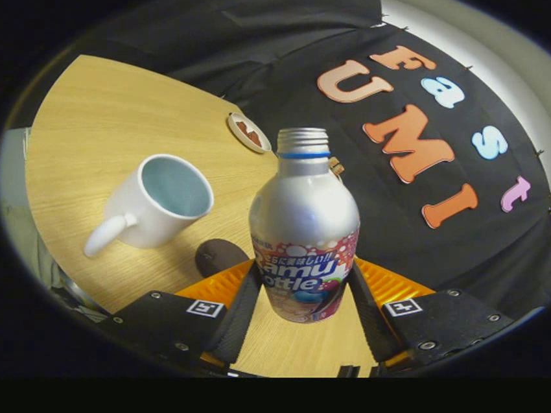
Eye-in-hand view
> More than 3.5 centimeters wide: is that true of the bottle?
yes
